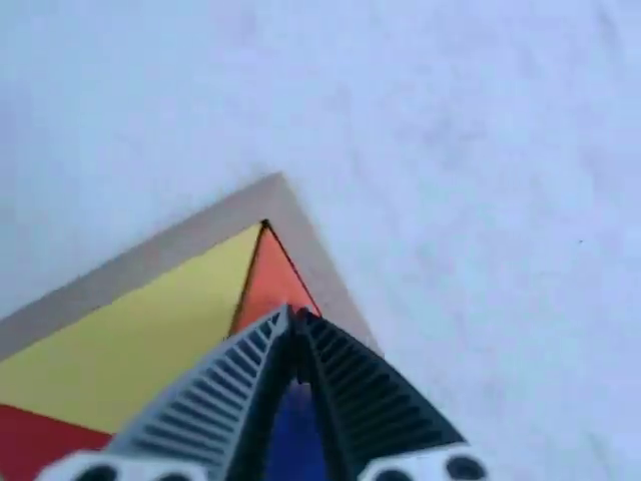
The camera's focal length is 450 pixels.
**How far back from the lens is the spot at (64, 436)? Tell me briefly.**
The spot at (64, 436) has a depth from the camera of 12.6 cm.

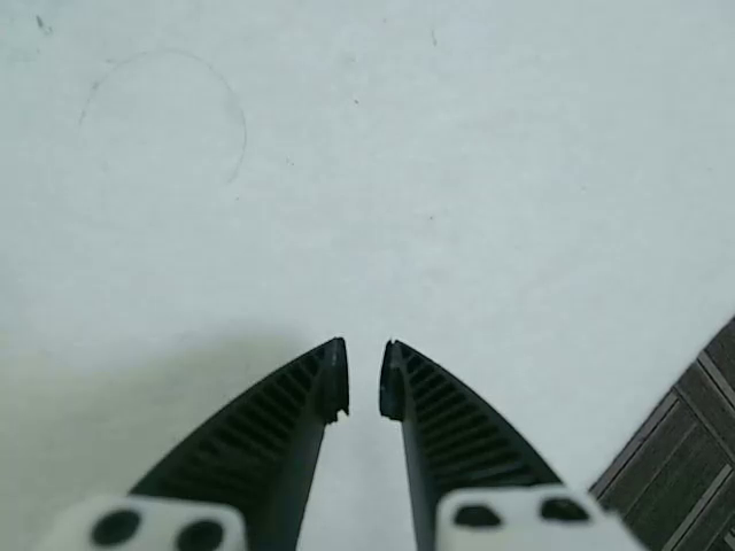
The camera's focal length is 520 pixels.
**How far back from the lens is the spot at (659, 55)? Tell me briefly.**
The spot at (659, 55) has a depth from the camera of 17.3 cm.

